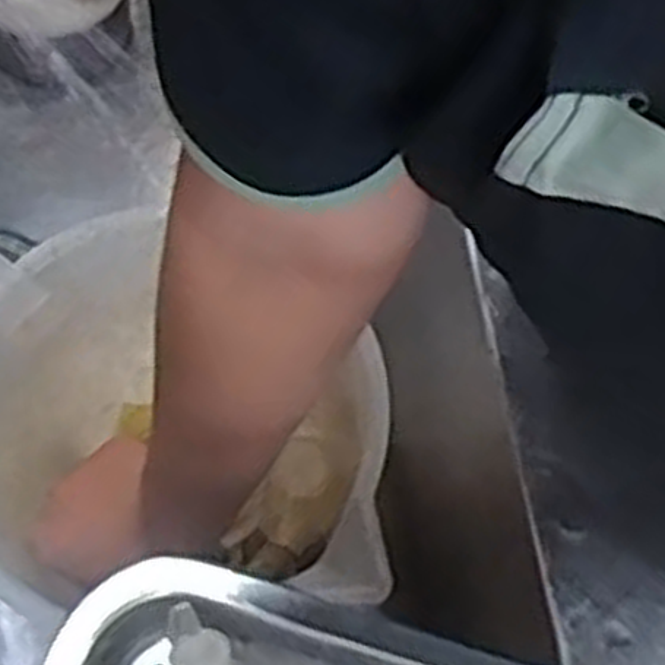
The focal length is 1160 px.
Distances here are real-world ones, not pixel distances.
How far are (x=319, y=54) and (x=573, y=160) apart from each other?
3.03 inches

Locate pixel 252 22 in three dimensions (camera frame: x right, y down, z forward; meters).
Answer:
(-0.020, -0.078, 0.285)

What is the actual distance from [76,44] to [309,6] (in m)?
0.64

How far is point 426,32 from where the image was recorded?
0.25 metres

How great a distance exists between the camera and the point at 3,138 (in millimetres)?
857

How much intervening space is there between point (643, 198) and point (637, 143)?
0.01m

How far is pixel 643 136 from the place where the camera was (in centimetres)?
22.1

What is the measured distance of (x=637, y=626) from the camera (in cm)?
45.1

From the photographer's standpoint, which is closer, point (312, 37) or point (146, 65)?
point (312, 37)

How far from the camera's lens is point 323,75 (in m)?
0.28

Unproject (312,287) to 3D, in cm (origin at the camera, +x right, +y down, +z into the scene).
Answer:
(-0.7, -1.6, 39.2)

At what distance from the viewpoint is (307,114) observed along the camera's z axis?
0.991ft

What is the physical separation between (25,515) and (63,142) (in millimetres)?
356

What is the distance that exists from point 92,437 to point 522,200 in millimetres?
488

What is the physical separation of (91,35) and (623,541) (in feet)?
1.92

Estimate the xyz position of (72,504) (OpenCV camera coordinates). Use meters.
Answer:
(-0.134, 0.087, 0.610)

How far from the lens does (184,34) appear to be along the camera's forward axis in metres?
0.32

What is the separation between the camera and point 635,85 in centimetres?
21.8

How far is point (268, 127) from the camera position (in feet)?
1.04
